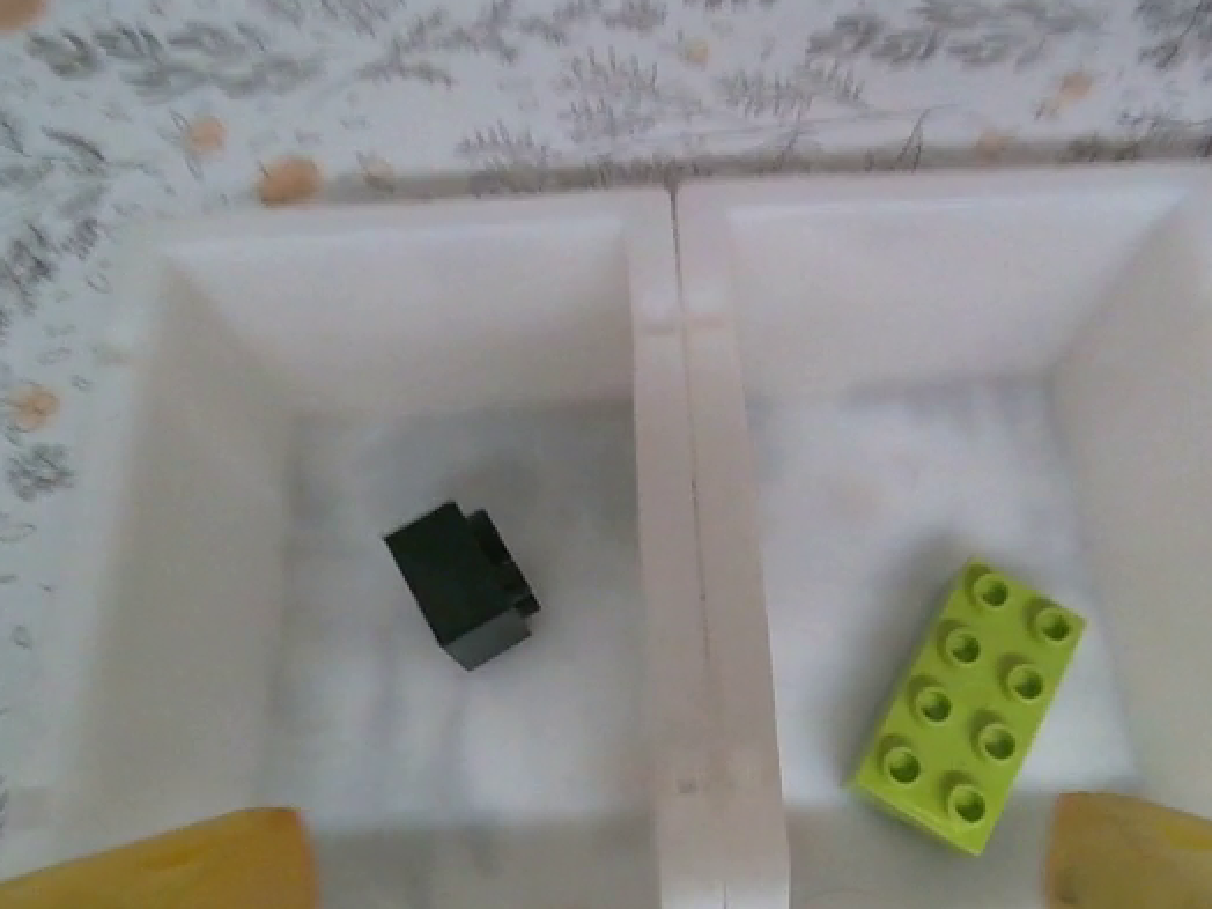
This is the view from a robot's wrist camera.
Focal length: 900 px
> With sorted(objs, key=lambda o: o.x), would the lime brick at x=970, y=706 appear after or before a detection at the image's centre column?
After.
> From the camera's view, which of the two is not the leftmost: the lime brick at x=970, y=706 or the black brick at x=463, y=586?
The lime brick.
